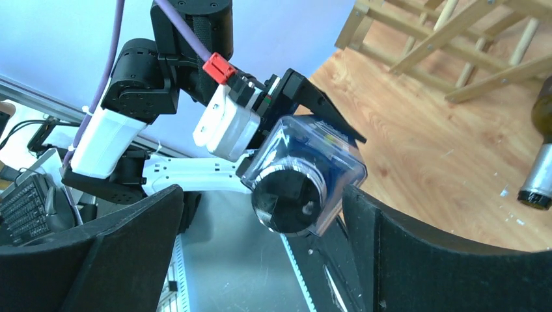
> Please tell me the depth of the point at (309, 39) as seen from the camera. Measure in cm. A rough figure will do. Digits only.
71
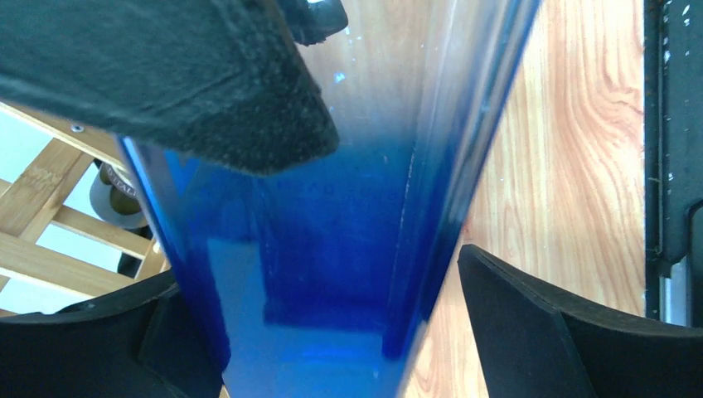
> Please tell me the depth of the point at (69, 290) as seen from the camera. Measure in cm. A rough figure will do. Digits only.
21
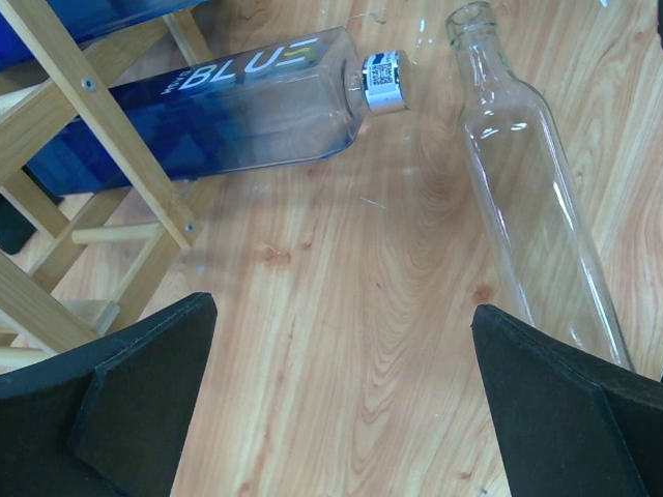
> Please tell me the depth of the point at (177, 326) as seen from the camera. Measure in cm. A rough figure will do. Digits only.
12
